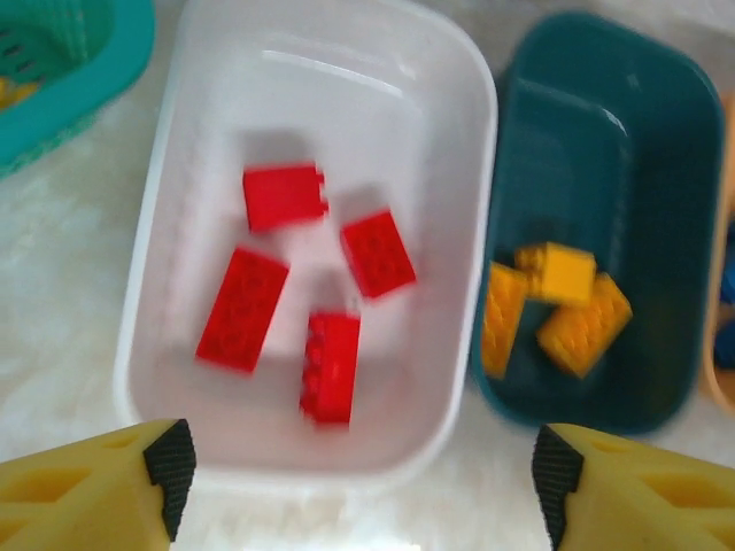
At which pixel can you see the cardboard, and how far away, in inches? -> This photo doesn't show any cardboard.
Can you tell if the dark teal tub near (620,149) is more than 6 inches away from the camera? -> Yes
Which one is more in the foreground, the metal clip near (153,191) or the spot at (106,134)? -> No metal clip in view, so I can't say.
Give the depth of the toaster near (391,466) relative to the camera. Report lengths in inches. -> There isn't a toaster in this view.
Is it the spot at (86,425) or the spot at (579,183) that's farther from the camera? -> The farther one is the spot at (579,183).
Estimate the true distance between the white tub near (345,92) and the spot at (43,23). Report lengths in inches. -> I get 6.3 inches.
distance from camera to the spot at (399,409), in inches? -> Maybe 10.5 inches.
